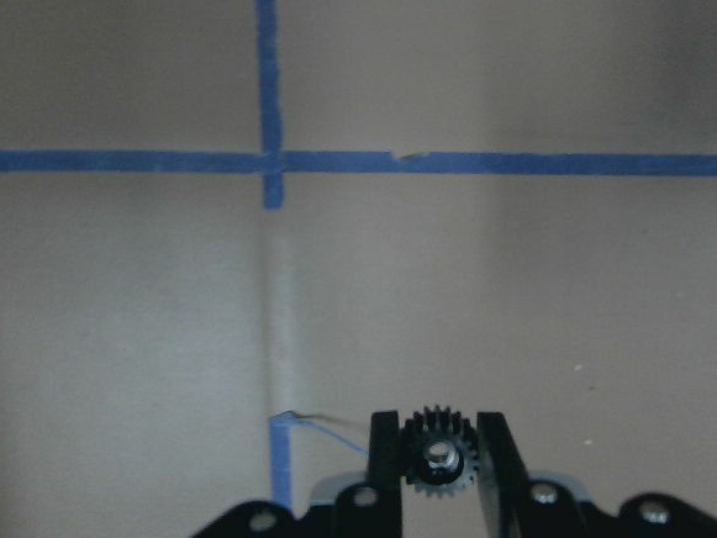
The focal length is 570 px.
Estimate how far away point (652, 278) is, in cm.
26.9
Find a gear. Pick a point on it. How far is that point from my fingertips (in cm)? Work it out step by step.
Where the fingertips would meet: pixel (437, 448), depth ≈ 16.0 cm
Gear: pixel (439, 439), depth ≈ 14.6 cm
Forward = object depth − fingertip depth = 14.6 − 16.0 = -1.4 cm
Right of the fingertips ≈ 0.0 cm
Down from the fingertips ≈ -0.7 cm
Distance = √(forward² + right² + down²) = √((-1.4)² + 0.0² + (-0.7)²) = 1.6 cm
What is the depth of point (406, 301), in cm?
27.0
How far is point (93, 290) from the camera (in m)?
0.268
